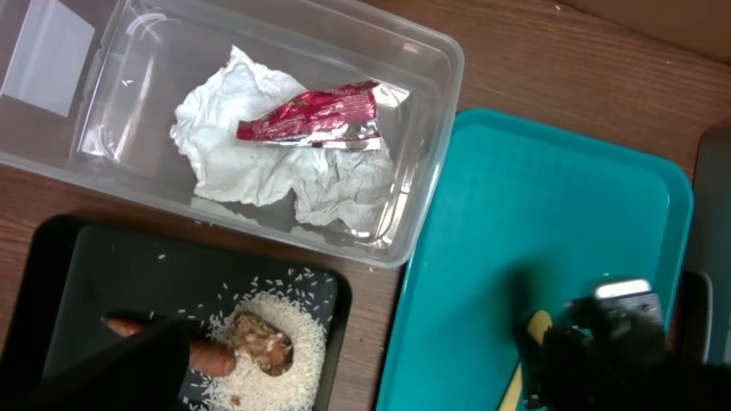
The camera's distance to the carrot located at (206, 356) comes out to 0.338 m.
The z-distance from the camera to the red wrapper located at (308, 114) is 0.321 m.
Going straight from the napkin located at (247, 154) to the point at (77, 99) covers 0.155 m.
